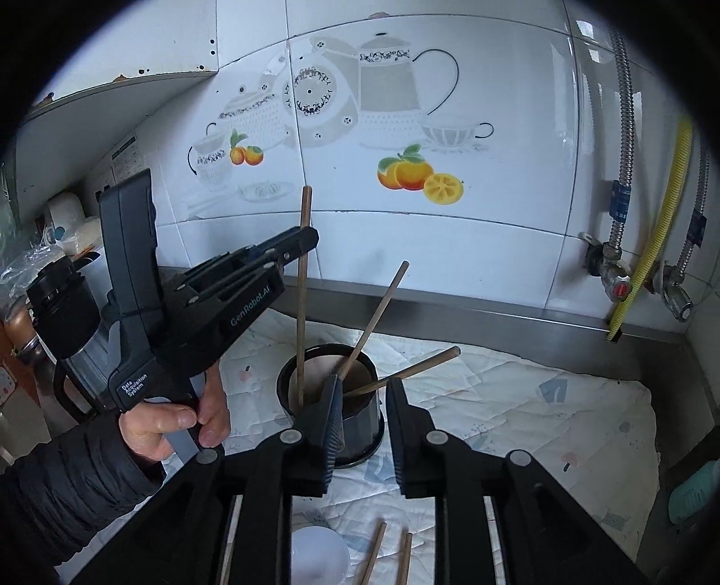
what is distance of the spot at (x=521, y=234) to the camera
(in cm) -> 28.1 cm
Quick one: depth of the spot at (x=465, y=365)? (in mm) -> 368 mm
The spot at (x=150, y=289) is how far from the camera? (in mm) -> 104 mm
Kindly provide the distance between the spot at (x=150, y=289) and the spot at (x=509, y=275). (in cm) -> 36.3 cm
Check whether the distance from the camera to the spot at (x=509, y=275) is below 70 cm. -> Yes
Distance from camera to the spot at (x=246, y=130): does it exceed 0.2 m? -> Yes
